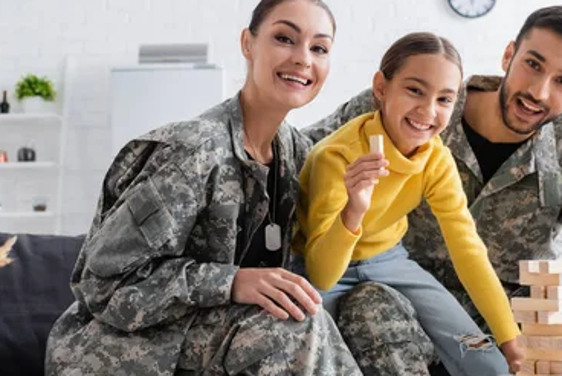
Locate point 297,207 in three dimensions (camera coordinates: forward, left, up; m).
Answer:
(2.13, -0.03, -0.04)

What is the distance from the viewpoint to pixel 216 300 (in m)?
1.81

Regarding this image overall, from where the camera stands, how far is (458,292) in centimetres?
245

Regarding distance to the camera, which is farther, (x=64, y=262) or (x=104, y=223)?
(x=64, y=262)

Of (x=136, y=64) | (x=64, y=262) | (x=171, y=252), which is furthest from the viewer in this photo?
(x=136, y=64)

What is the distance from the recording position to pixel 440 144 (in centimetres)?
225

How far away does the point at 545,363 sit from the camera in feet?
4.80

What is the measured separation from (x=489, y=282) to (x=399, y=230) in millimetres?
312

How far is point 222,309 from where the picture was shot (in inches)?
72.6

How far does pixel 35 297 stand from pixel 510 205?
119 cm

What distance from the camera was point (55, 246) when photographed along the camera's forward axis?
234 centimetres

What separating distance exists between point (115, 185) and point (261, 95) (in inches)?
14.3

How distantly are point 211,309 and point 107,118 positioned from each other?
4392 mm

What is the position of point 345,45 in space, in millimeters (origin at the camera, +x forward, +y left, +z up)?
(6028, -400, 880)

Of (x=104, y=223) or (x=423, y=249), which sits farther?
(x=423, y=249)

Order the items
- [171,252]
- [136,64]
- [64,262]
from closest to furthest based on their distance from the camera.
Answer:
1. [171,252]
2. [64,262]
3. [136,64]

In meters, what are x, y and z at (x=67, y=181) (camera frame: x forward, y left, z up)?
(6.06, 1.32, 0.04)

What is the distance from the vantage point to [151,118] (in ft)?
18.2

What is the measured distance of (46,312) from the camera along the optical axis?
2.20 m

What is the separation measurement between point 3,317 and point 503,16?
4.54 metres

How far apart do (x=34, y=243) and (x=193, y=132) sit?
605mm

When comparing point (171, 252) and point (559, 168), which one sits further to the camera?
point (559, 168)

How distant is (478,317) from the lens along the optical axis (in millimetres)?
2398
